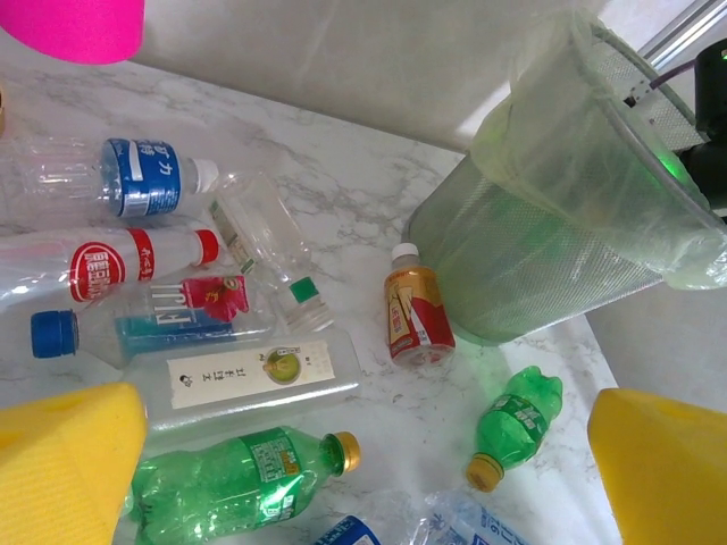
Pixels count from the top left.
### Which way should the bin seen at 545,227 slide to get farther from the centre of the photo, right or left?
right

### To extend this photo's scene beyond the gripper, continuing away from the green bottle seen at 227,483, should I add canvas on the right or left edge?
right

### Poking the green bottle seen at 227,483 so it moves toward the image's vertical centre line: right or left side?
left

